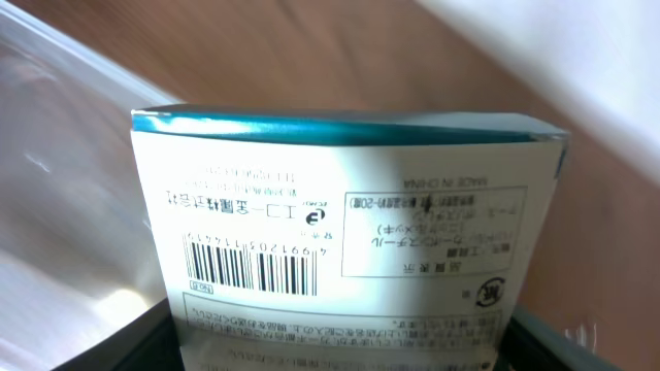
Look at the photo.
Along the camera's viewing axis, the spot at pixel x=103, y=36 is 343 mm out.
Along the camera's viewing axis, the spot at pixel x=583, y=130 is 385 mm out.
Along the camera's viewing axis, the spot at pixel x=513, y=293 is 63 mm out.
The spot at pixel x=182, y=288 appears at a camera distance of 68 mm.
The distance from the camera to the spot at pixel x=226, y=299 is 67 mm.
